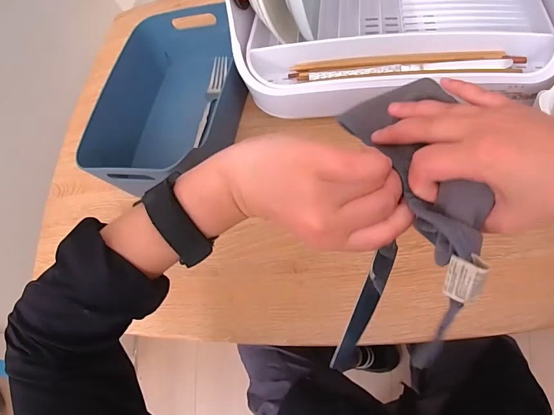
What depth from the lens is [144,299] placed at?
0.270 meters

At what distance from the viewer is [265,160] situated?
0.249 m

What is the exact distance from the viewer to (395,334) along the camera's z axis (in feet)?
1.148

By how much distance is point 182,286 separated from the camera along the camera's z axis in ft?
1.455

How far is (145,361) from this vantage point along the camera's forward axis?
130.5 cm

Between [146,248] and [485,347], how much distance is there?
0.564 m

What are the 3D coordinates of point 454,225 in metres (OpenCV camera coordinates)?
(0.104, 0.011, 0.218)

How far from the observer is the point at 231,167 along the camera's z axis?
10.23 inches

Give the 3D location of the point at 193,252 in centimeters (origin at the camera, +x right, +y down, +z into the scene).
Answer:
(-5.7, 3.0, 26.2)

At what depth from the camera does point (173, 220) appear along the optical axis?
10.08 inches

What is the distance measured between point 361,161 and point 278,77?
10.67 inches

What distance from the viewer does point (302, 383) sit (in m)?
0.602

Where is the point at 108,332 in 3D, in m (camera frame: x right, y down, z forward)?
(-0.127, 0.090, 0.262)

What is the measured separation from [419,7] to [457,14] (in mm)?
52

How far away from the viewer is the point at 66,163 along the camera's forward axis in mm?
584
